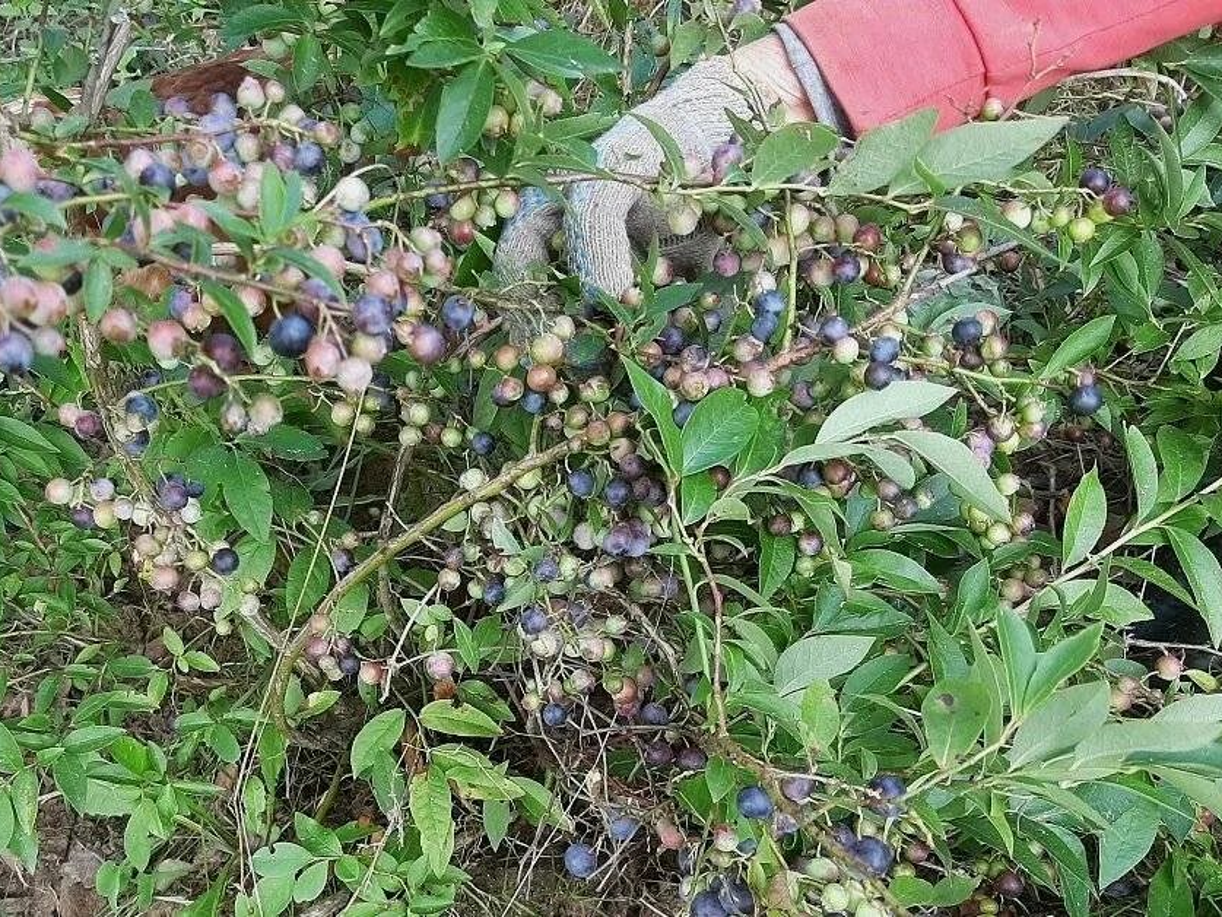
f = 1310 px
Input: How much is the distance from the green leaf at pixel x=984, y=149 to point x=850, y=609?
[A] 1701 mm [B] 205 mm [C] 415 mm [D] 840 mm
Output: [B] 205 mm
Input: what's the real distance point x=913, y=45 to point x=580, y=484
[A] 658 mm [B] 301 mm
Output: [B] 301 mm
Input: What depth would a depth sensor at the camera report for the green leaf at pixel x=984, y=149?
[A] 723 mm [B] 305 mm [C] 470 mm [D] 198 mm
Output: [C] 470 mm
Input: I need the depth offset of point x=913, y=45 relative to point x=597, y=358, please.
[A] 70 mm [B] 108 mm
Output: [B] 108 mm
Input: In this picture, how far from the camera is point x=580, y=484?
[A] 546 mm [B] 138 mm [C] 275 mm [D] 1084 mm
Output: [A] 546 mm
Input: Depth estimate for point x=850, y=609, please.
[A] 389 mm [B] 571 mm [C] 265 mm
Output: [B] 571 mm
